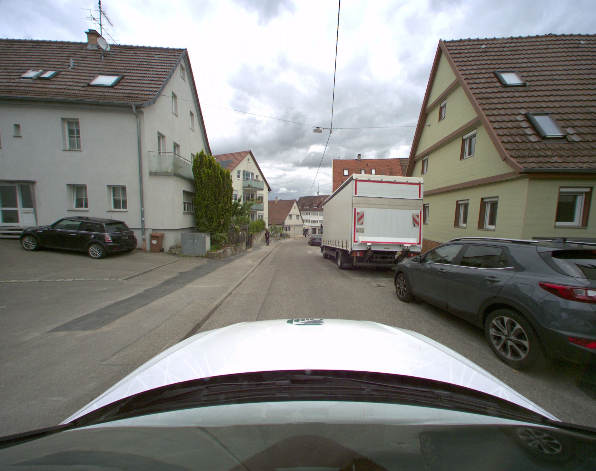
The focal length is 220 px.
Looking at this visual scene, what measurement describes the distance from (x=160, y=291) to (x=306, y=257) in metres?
9.46

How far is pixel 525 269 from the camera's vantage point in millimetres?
2628

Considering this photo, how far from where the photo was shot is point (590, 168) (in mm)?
6155

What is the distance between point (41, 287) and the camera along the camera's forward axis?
221 inches

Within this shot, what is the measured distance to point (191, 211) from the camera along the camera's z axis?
13.5 metres

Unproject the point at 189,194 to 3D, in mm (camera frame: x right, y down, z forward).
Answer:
(-6585, -2285, 13047)

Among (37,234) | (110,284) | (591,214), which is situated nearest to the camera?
(110,284)

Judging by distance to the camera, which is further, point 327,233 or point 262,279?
point 327,233

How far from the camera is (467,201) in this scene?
932cm

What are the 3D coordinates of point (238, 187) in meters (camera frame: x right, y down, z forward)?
(-8.07, -5.83, 28.14)

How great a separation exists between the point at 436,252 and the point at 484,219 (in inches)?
228

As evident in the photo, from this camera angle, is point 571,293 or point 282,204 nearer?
point 571,293

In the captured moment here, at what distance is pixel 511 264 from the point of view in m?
2.83

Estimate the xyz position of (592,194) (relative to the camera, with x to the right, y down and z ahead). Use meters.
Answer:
(8.30, -1.12, 6.38)

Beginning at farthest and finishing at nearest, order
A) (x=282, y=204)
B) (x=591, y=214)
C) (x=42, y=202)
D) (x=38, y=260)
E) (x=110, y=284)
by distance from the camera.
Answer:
(x=282, y=204) → (x=42, y=202) → (x=38, y=260) → (x=591, y=214) → (x=110, y=284)

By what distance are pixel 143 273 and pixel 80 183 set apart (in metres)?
6.71

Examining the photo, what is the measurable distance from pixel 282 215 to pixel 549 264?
56548mm

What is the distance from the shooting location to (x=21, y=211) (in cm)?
1160

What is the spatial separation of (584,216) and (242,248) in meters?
16.8

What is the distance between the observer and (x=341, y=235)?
8974 millimetres

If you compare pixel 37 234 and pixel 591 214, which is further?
pixel 37 234

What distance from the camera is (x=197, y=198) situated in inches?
474

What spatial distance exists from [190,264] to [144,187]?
14.8 ft
